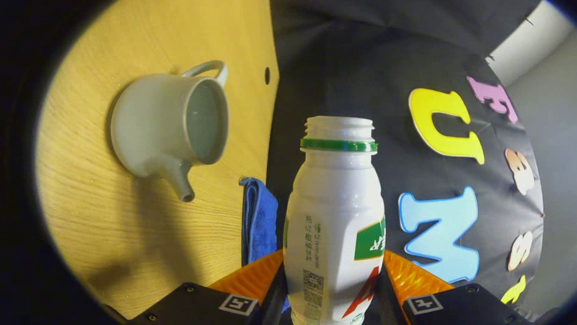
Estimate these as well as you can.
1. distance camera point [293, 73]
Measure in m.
0.587 m
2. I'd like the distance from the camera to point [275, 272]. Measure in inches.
3.9 in
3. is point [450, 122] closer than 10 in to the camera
no
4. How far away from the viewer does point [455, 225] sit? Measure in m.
0.375 m
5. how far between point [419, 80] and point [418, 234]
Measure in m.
0.590 m
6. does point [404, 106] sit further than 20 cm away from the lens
yes
